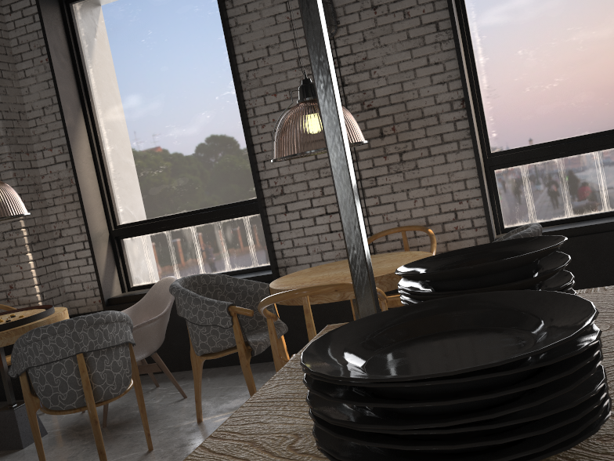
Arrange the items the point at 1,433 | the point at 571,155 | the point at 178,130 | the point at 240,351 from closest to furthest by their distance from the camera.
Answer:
the point at 240,351 < the point at 1,433 < the point at 571,155 < the point at 178,130

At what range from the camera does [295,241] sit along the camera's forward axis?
5.30 metres

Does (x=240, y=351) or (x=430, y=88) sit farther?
(x=430, y=88)

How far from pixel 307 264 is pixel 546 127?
1.99 meters

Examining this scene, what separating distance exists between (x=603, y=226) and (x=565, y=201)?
41cm

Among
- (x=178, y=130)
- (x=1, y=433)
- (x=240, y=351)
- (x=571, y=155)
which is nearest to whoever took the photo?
(x=240, y=351)

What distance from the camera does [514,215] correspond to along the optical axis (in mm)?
5081

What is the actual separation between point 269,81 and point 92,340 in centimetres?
256

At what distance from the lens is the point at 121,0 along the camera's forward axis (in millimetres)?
5810

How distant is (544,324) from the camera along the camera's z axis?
0.72 metres

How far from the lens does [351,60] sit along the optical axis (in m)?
5.00

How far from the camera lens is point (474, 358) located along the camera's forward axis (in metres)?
0.70

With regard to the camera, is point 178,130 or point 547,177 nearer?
point 547,177

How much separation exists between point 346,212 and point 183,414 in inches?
137

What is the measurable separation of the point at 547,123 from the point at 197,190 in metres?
2.79

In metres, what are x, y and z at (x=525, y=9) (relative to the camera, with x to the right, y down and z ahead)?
(1.53, -1.55, 4.88)

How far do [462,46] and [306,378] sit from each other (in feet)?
14.9

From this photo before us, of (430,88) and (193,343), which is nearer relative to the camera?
(193,343)

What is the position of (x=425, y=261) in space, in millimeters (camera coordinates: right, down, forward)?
(198, 52, 1160)

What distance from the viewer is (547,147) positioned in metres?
4.87

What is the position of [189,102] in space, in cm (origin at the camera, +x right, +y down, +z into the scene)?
(-97, -106, 574)

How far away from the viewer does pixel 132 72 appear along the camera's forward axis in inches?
231

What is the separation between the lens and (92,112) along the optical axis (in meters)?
5.98
